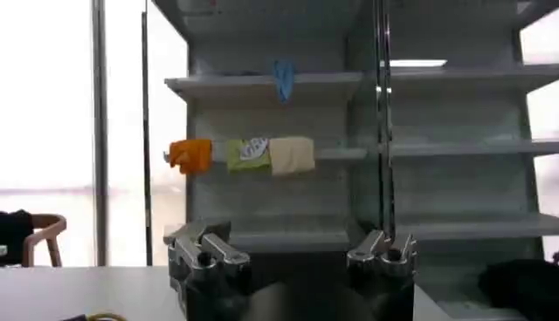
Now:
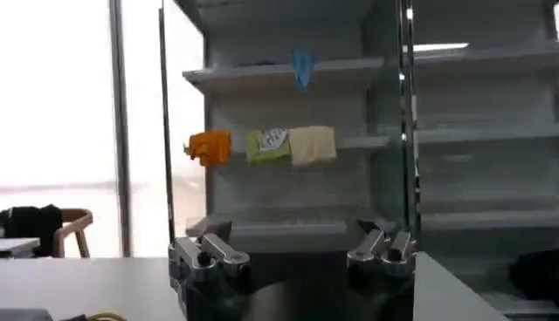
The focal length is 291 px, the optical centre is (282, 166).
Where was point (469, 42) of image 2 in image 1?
[443, 61]
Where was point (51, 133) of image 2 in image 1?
[24, 135]
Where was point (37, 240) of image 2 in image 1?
[5, 248]
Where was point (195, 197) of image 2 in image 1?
[174, 204]
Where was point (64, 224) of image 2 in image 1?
[35, 230]
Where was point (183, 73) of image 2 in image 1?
[166, 80]
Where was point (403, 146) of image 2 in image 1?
[380, 159]
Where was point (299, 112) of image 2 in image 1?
[281, 122]
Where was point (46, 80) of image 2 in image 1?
[22, 81]
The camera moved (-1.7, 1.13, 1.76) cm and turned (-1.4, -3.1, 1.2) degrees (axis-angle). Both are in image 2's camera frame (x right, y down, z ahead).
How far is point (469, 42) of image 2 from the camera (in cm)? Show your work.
Same point in image 1: (443, 61)
Lens distortion: small
Corrected for the turn = (443, 61) rotated by (1.4, 3.1, -1.2) degrees = (463, 46)
Parallax in x = 463 - 469 = -6 px, too small to triangulate
Depth: about 150.5 cm
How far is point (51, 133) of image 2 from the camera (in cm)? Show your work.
Same point in image 1: (24, 135)
Lens distortion: small
Corrected for the turn = (24, 135) rotated by (1.4, 3.1, -1.2) degrees = (50, 134)
Parallax in x = 50 - 51 = -1 px, too small to triangulate
Depth: about 202.6 cm
